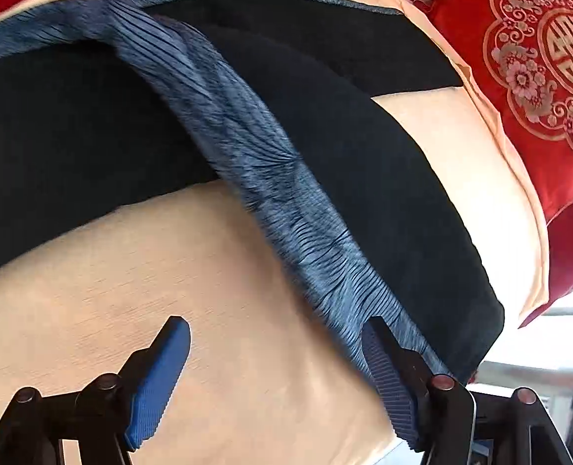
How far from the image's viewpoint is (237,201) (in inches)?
6.64

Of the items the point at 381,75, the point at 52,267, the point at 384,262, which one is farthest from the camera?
the point at 381,75

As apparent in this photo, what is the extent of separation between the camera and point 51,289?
0.387 feet

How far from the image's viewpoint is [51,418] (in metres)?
0.054

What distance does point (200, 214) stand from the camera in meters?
0.159

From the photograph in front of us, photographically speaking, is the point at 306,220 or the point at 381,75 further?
the point at 381,75

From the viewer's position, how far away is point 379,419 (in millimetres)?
175

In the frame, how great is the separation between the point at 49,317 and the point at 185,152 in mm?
113

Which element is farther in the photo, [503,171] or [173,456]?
[503,171]

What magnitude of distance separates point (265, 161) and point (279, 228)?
0.111 feet

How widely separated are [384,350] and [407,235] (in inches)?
4.57

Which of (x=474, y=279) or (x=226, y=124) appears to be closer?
(x=226, y=124)

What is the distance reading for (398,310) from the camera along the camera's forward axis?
0.593 ft

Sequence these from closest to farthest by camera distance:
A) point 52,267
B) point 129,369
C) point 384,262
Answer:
1. point 129,369
2. point 52,267
3. point 384,262

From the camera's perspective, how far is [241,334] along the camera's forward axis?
15.3 centimetres

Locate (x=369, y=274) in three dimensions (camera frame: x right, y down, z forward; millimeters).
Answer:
(48, 24, 173)

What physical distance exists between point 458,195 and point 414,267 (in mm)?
112

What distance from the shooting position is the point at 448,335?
19.4 centimetres

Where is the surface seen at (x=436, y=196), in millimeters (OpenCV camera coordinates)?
(112, -27, 209)

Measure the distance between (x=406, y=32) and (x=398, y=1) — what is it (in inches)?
3.62

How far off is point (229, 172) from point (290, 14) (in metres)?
0.180

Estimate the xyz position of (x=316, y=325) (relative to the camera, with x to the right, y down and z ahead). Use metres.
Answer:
(0.018, 0.053, 0.169)

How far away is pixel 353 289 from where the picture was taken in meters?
0.167
